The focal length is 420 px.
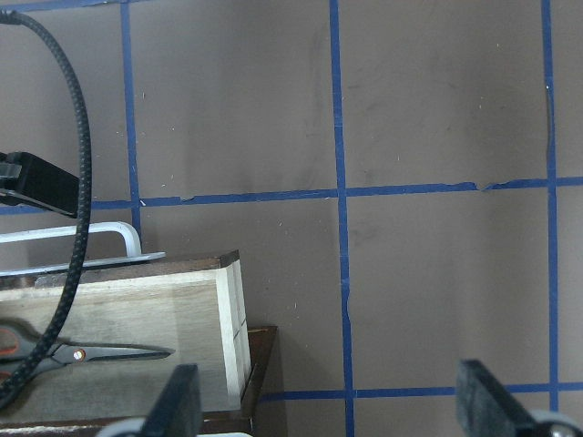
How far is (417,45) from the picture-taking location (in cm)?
47.8

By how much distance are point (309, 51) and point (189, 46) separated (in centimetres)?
13.8

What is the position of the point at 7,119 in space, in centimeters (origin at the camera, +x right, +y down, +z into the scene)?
(-34.1, -12.0, 50.3)

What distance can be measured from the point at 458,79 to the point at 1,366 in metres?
0.544

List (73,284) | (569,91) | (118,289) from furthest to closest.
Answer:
(569,91) → (118,289) → (73,284)

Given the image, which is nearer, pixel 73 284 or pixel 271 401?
pixel 73 284

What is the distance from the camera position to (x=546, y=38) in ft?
1.547

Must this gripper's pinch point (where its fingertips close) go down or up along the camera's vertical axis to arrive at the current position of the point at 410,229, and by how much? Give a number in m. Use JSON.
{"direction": "up", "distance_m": 0.046}

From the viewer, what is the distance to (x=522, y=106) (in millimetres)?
477

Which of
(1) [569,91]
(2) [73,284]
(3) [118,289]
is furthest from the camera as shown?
(1) [569,91]

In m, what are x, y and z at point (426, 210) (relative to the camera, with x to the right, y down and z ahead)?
(0.154, -0.011, 0.487)

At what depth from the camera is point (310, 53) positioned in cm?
48.4

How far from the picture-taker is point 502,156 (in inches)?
18.92

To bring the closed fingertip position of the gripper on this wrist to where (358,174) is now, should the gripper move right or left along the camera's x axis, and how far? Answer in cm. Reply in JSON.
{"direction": "right", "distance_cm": 6.4}

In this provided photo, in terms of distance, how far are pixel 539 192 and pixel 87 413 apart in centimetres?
51.9

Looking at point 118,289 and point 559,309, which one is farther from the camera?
point 559,309

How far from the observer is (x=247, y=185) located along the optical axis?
495mm

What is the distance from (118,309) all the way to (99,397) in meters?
0.082

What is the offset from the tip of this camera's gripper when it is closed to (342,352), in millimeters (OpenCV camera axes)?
(47, 99, 339)

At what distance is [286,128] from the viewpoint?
19.28 inches

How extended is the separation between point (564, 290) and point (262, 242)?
1.155 feet

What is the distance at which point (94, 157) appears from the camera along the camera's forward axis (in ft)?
1.643

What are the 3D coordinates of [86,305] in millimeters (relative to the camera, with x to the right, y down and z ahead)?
(-183, 76, 376)

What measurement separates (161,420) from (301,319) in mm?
397

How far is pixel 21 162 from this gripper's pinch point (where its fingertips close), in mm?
244

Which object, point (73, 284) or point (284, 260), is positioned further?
point (284, 260)

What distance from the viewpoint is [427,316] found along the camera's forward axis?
49.3 cm
